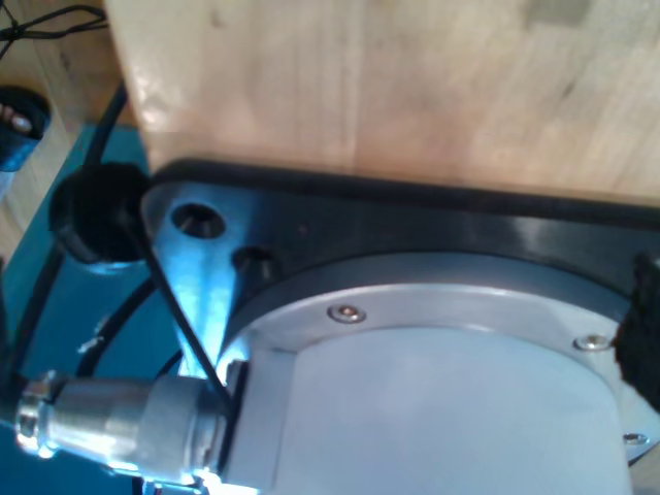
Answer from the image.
Find the depth of pixel [312, 152]. Answer in a sentence.
Pixel [312, 152] is at a depth of 12.8 cm.
How far is pixel [441, 94] from me, looking through this camera? Answer in a sentence.
The range from the camera to pixel [441, 94] is 11.3 cm.
I want to know how far pixel [340, 58] is from the camera. Answer in a sentence.
The depth at pixel [340, 58] is 11.0 cm.
Distance of pixel [372, 136] from the lens? Answer in a sentence.
The camera is separated from pixel [372, 136] by 12.3 cm.
I want to know how far pixel [312, 152] is from pixel [173, 266]. Answer in a sentence.
The Euclidean distance from pixel [312, 152] to pixel [173, 266] measures 5.4 cm.
